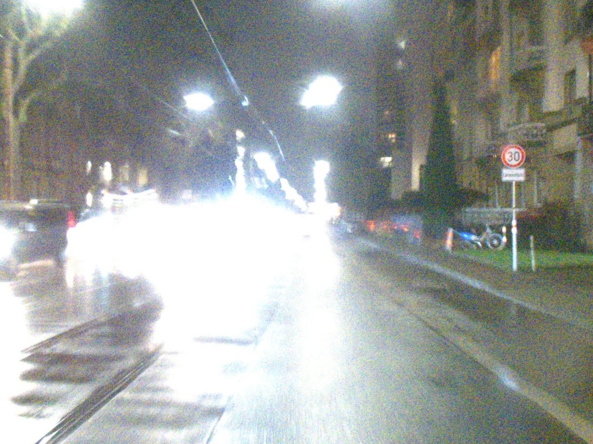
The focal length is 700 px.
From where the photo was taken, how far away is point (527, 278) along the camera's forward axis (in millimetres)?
17405

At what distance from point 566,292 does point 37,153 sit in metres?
45.3

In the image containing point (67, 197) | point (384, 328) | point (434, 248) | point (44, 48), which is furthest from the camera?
point (67, 197)

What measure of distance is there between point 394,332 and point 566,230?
67.4 ft

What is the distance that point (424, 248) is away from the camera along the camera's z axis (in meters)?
33.5

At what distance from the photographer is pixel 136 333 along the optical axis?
9092 millimetres

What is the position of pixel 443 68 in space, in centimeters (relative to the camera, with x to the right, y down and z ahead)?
(1242, -1233, 5942)

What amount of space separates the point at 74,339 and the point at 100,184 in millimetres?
67212

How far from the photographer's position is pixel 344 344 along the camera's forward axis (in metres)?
8.86

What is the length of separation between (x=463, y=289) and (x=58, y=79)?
23.4 meters

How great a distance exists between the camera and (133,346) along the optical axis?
8007 mm

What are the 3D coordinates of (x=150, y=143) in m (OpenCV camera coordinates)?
(-9.95, -5.09, 47.01)

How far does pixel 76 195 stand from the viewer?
193 ft

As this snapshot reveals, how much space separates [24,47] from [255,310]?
58.9 ft

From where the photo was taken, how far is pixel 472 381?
23.9ft

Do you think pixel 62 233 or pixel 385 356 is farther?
pixel 62 233

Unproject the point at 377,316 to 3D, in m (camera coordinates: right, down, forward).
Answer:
(1.31, 1.47, 11.46)

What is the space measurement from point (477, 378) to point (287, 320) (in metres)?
3.80

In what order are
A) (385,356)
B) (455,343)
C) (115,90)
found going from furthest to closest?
(115,90)
(455,343)
(385,356)

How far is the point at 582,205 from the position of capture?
28.6 m

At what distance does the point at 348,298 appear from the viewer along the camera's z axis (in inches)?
543

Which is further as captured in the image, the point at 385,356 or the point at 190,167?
the point at 190,167

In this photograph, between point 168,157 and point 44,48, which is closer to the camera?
point 44,48
